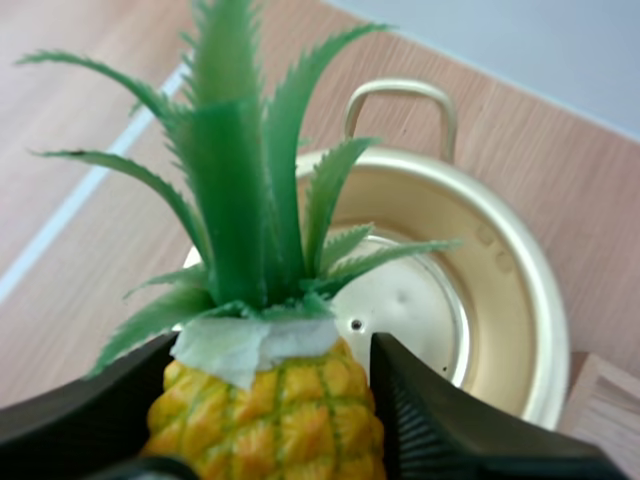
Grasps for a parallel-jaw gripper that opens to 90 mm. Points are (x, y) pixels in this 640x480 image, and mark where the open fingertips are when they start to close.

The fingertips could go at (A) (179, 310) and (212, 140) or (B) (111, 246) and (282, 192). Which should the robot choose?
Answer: A

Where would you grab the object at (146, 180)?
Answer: [[126, 209], [171, 156]]

